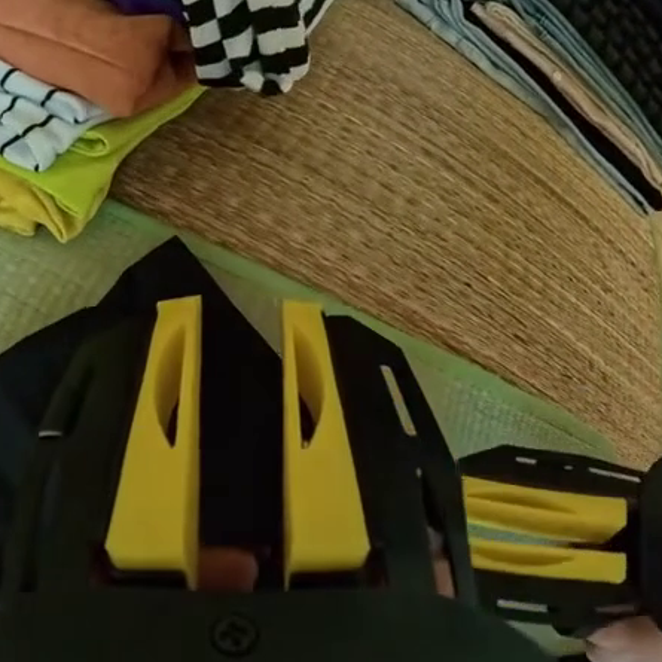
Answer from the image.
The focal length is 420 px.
### Find the distance between pixel 261,150 and the camera. A rough figure will do.
26 centimetres.

### What's the distance to pixel 313,148 from the camera position? A rough figure will do.
29 centimetres.

### Using depth, how far is pixel 292,152 from pixel 577,253? A rough figure will do.
29 centimetres.

### distance camera pixel 174,537
A rough figure will do.
6 centimetres.

### Pixel 502,313 — depth? A rough figure will do.
31 centimetres.

### is pixel 577,253 closer than 30 centimetres to the camera
Answer yes or no.
No.

### So how far is pixel 115,174 from pixel 261,150? A rough figure will do.
10 centimetres.

### How far apart are pixel 313,148 and pixel 502,313 in real space, point to point? A rough figure will do.
18 centimetres.

